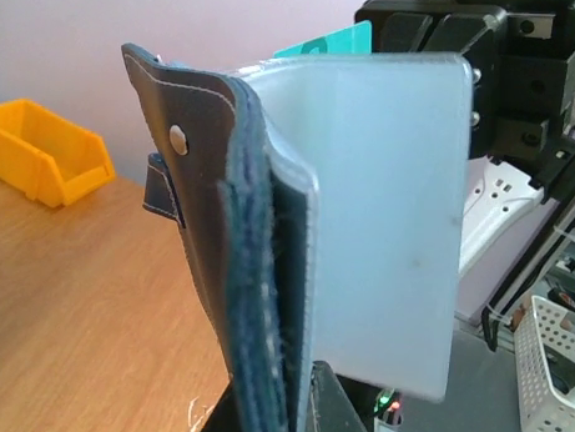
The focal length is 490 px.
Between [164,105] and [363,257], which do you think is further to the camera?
[363,257]

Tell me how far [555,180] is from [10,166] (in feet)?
2.21

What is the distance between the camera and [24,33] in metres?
0.80

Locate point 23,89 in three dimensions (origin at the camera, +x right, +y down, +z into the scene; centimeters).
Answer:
(-46.0, -22.0, 83.6)

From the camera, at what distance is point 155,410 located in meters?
0.48

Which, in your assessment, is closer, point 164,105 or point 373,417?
point 164,105

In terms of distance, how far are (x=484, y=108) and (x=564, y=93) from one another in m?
0.03

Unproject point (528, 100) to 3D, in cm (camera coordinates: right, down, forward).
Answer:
(10.8, -5.2, 21.8)

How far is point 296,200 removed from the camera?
7.0 centimetres

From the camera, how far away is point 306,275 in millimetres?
71

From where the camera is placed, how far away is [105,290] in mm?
589

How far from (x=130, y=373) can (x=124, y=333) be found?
5.4 cm

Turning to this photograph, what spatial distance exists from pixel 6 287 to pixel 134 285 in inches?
5.65

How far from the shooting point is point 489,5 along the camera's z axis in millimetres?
205

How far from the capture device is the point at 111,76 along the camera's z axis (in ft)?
2.63

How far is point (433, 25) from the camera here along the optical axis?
0.696 ft

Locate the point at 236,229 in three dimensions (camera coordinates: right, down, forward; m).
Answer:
(-0.007, 0.002, 0.070)

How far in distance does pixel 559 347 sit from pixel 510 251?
206mm

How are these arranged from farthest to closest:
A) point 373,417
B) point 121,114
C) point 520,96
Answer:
point 121,114, point 373,417, point 520,96

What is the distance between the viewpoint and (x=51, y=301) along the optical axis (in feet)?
1.77

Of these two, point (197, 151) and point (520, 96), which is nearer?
point (197, 151)

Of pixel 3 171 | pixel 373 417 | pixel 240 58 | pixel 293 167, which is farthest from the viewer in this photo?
pixel 240 58
